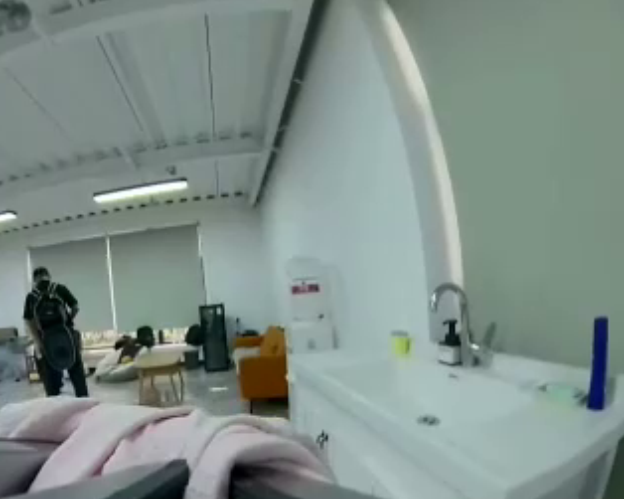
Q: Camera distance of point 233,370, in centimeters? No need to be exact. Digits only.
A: 416
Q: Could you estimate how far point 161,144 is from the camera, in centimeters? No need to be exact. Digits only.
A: 305
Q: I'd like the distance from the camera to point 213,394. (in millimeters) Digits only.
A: 3022
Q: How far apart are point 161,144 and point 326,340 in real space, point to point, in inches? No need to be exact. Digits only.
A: 106
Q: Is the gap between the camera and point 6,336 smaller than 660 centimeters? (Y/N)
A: Y.
